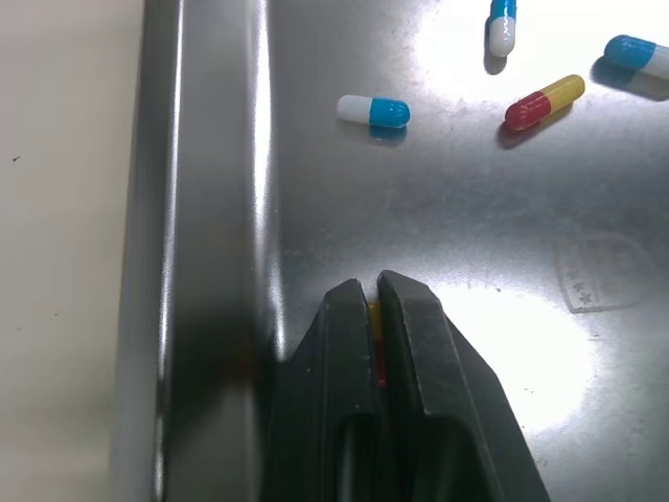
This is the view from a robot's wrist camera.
Q: What depth would a depth sensor at the camera report for the blue-white capsule at 374,110? Roughly is fine.
A: 11 cm.
Q: How far into the scene is the surface at 364,322, counting from the camera? Roughly is fine.
A: 8 cm.
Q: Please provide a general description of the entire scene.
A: A dark two-fingered gripper extends from the bottom of the view over a shiny metal surface with a raised edge on the left. Several two-coloured capsules lie on the metal, some blue and white and one red and yellow, while another red and yellow item is visible between the gripper's fingers. A plain pale surface lies beyond the metal edge, and bright light reflects off the metal.
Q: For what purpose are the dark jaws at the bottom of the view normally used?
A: Grasping and holding objects
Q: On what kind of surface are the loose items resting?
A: A shiny metal tray or surface
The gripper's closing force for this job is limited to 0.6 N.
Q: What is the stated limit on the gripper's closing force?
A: 0.6 N
